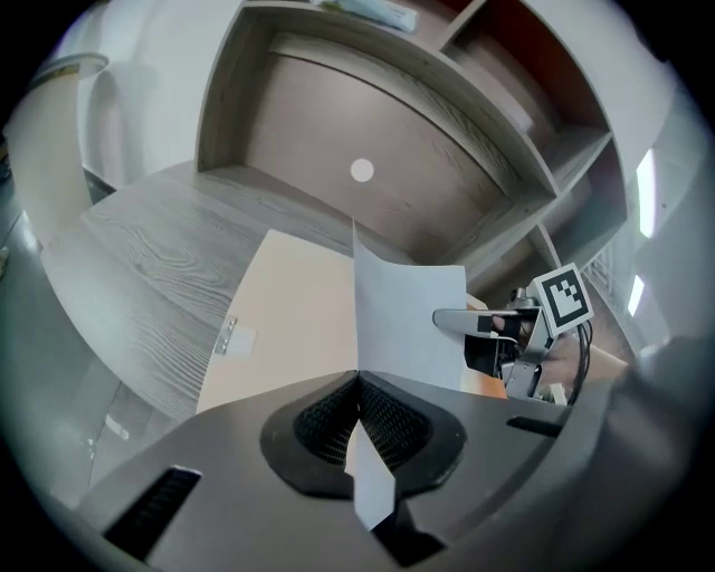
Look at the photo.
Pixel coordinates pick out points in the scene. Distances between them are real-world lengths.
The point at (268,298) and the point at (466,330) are 0.223 metres apart.
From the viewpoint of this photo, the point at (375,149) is 0.295 metres away.
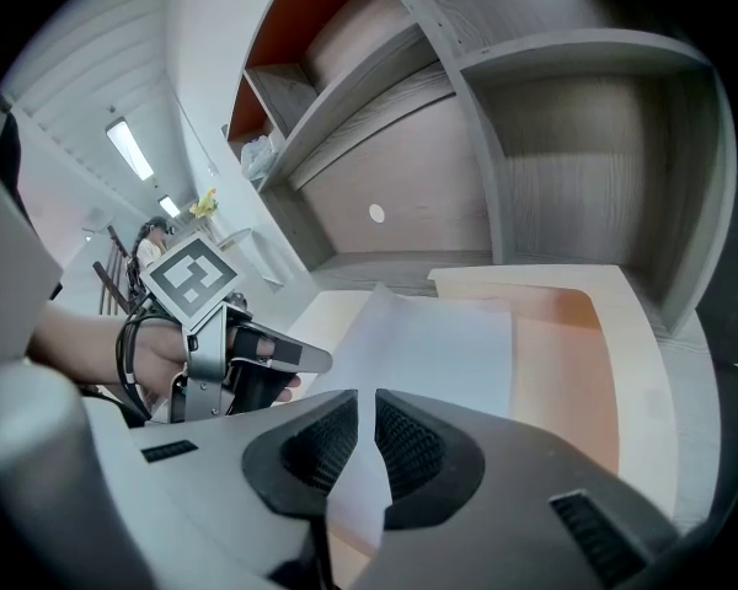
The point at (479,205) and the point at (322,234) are 0.548 metres apart.
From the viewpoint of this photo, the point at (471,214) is 0.301 metres away.
